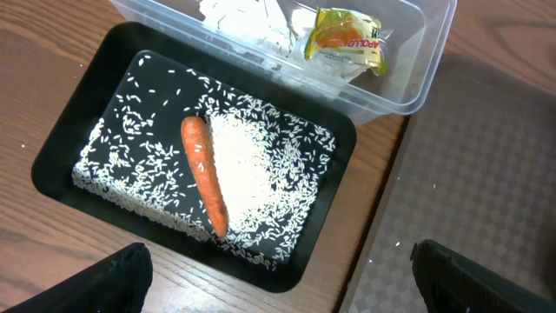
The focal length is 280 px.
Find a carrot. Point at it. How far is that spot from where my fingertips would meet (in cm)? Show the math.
Where the fingertips would meet: at (276, 256), depth ≈ 9.5 cm
Carrot: at (195, 134), depth ≈ 28.5 cm
Forward = object depth − fingertip depth = 28.5 − 9.5 = 19.0 cm
Right of the fingertips ≈ -8.4 cm
Down from the fingertips ≈ -5.6 cm
Total distance = √(forward² + right² + down²) = √(19.0² + (-8.4)² + (-5.6)²) = 21.5 cm
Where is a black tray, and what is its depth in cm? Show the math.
Location: (132, 38)
Edge pixels: (70, 99), (327, 212)
Apparent span = √((327 − 70)² + (212 − 99)²) = 281 px
True span ≈ 27.6 cm
Depth = focal length × true span / apparent span = 280 × 27.6 / 281 = 27.5 cm
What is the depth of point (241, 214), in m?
0.30
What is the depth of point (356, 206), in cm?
31.8
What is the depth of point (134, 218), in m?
0.29
